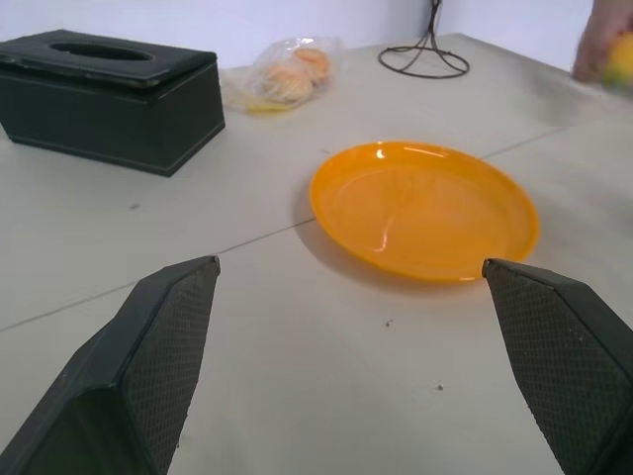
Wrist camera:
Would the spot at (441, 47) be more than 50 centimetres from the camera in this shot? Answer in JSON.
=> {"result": true}
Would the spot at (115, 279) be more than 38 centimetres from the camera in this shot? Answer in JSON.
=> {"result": false}
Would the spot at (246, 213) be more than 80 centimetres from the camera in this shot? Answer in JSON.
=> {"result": false}
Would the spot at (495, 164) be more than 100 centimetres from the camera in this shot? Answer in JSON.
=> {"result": false}
